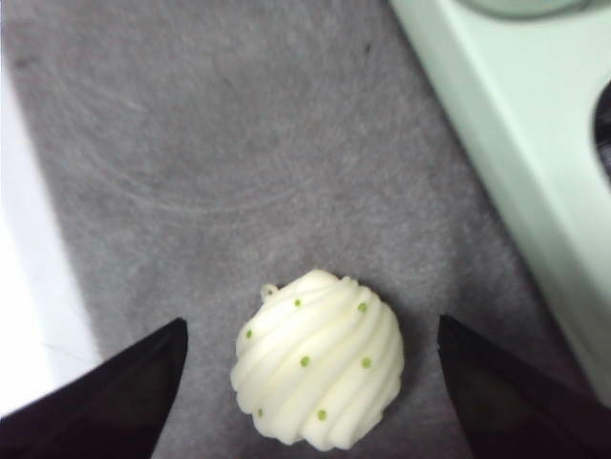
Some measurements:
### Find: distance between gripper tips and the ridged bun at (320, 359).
about 0.01 m

